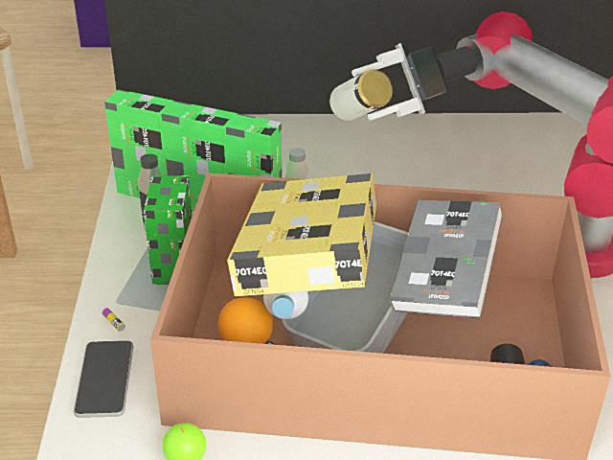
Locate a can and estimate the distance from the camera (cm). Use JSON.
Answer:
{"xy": [361, 95], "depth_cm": 159.9}

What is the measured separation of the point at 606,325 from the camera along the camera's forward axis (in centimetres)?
153.5

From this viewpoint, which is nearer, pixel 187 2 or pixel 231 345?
pixel 231 345

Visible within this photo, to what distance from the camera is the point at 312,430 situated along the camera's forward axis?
1331 millimetres

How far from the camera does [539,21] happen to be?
6.379ft

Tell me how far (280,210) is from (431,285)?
25.4cm

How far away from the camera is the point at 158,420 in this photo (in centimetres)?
136.8

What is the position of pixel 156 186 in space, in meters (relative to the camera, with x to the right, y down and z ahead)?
(-0.248, -0.072, 1.566)

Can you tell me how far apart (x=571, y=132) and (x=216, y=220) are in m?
0.838

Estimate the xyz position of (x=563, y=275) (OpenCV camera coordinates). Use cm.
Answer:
(41.2, 7.3, 151.5)

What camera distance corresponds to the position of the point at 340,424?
131.7 cm

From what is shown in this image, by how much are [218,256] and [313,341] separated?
336mm

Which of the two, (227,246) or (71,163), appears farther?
(71,163)

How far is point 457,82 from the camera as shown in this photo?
2.026 metres

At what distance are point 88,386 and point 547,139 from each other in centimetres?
109.8

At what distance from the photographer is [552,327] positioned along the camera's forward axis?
1524mm

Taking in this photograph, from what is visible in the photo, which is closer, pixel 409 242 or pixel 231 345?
pixel 231 345

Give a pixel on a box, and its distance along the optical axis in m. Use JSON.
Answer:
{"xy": [166, 223], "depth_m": 1.527}

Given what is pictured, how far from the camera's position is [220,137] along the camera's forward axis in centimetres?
165.1
